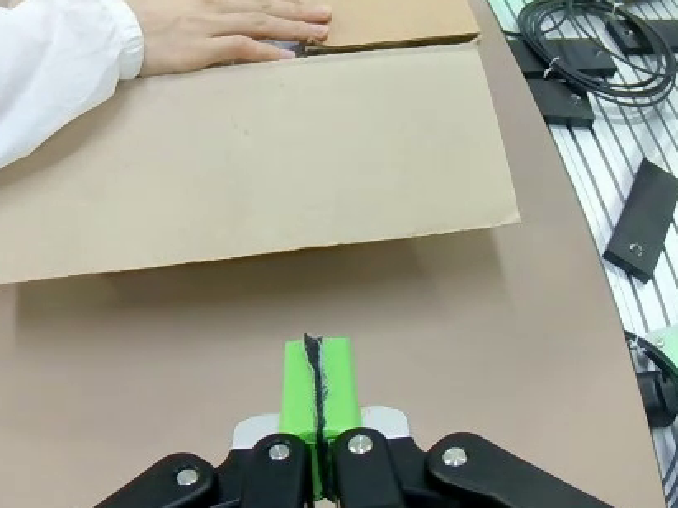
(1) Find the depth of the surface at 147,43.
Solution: Approx. 0.35 meters.
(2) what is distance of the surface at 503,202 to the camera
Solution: Approx. 0.34 meters.
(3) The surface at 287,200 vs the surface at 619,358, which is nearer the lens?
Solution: The surface at 287,200.
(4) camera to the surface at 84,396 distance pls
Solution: Approx. 0.36 meters.
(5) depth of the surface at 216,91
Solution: Approx. 0.36 meters.
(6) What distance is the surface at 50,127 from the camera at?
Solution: Approx. 0.32 meters.
